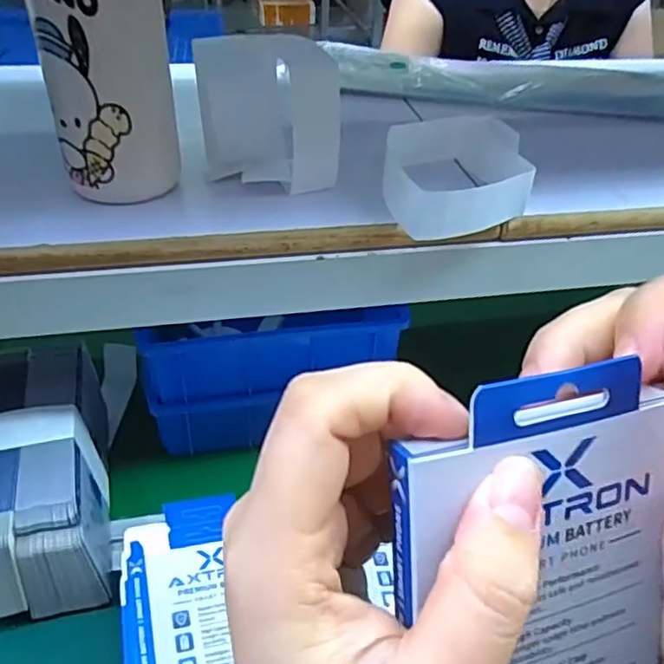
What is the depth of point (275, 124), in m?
0.34
